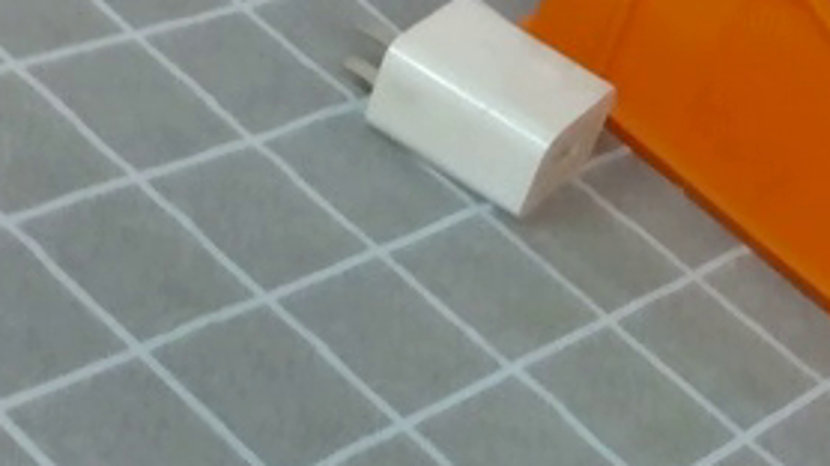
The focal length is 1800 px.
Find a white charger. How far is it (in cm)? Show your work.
Pixel: (485, 100)
Endpoints: (393, 41), (582, 166)
Apparent size = sqrt((582 - 393)**2 + (166 - 41)**2) = 227 px
True size ~ 6.2 cm
Distance = focal length * true size / apparent size = 1800 * 6.2 / 227 = 49.2 cm
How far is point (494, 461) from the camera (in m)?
0.416
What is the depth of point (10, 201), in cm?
42.2
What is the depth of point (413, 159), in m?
0.488
